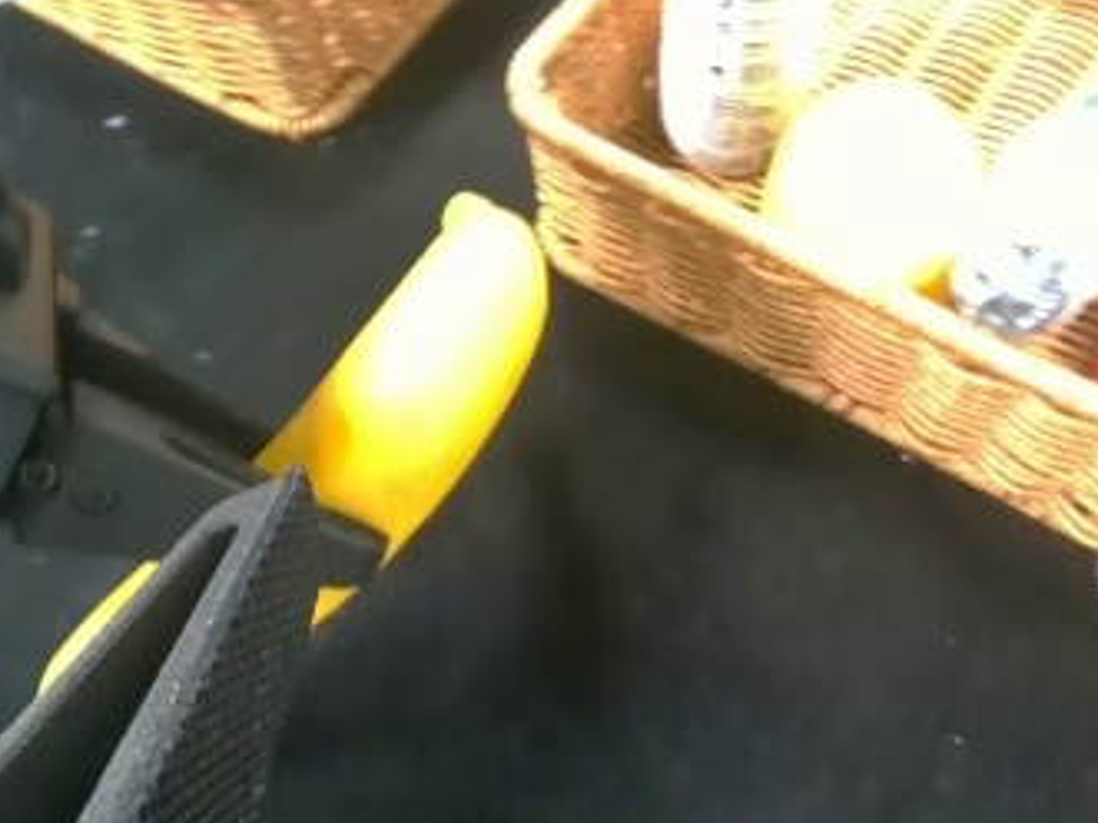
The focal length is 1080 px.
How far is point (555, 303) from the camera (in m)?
0.368
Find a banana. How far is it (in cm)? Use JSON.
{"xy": [396, 419], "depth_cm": 23.4}
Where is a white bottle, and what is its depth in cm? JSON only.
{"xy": [757, 58], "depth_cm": 32.6}
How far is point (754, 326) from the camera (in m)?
0.331
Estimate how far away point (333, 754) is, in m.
0.312
